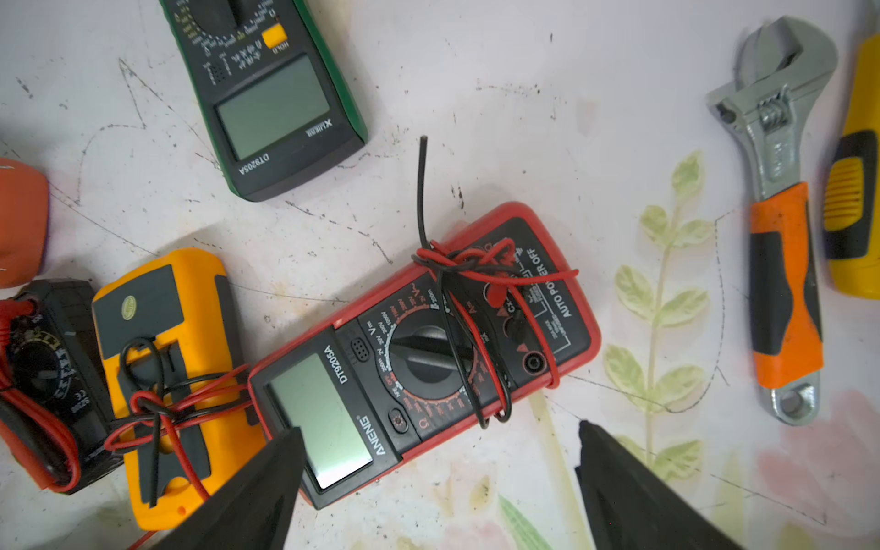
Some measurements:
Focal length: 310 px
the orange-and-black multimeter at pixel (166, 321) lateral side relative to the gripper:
left
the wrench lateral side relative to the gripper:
right
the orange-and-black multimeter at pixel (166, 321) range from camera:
17.3 centimetres
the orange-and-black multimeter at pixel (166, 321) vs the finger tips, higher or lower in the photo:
higher
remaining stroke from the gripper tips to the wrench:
12.3 centimetres
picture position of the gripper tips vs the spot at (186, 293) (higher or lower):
lower
